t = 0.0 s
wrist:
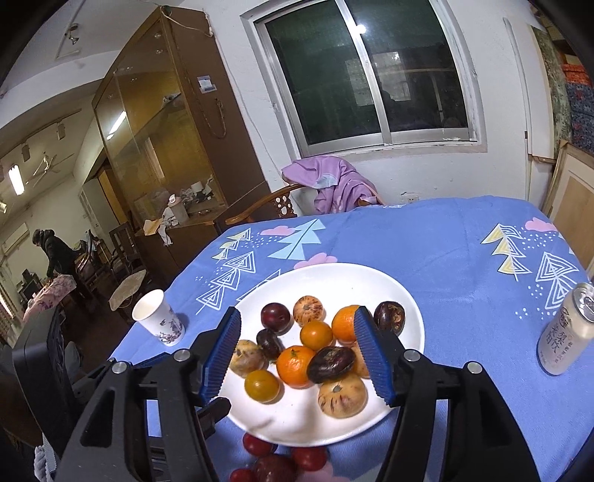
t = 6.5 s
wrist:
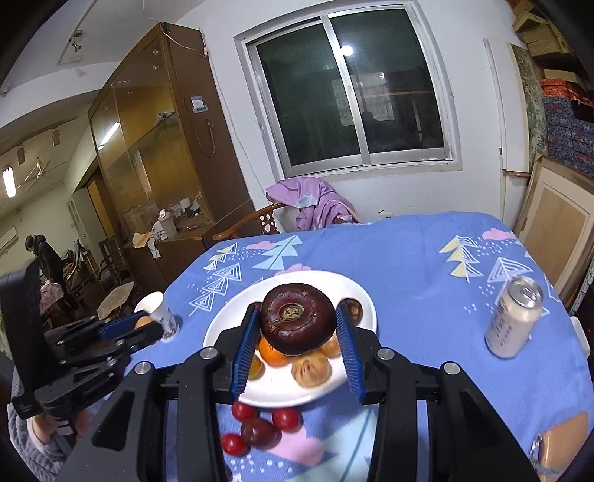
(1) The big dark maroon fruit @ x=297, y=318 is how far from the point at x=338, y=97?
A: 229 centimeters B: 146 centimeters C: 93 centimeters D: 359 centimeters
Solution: B
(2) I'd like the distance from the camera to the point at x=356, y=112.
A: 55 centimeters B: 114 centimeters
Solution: B
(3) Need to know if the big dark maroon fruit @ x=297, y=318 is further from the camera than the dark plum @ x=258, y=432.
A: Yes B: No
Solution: B
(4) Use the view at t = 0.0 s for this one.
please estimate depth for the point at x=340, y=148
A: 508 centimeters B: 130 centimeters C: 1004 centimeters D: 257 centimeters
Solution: B
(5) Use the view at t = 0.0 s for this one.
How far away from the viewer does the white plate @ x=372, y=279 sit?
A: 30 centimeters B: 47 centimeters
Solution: A
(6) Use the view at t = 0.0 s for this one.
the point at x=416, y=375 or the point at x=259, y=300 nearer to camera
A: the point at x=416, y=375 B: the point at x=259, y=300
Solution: A
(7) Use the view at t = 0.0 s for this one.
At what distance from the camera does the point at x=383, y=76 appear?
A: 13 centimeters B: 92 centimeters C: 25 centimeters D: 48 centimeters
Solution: B
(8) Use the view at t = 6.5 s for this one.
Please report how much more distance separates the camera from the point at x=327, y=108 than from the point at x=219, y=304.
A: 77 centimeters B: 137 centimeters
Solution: A
